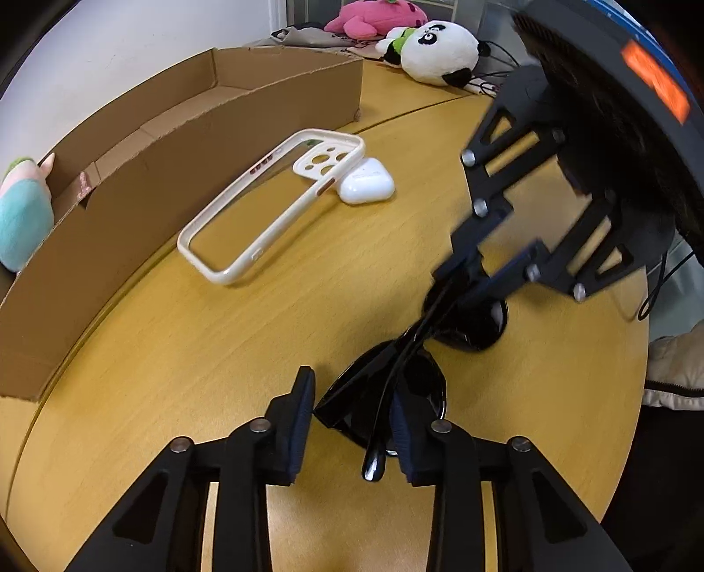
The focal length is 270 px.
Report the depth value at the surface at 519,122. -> Estimated at 9.2cm.
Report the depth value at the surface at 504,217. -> Estimated at 11.4cm.
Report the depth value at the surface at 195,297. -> Estimated at 15.3cm.
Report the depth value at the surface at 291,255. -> Estimated at 16.9cm.
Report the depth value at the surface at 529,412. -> Estimated at 12.6cm.
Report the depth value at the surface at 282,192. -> Estimated at 19.4cm.
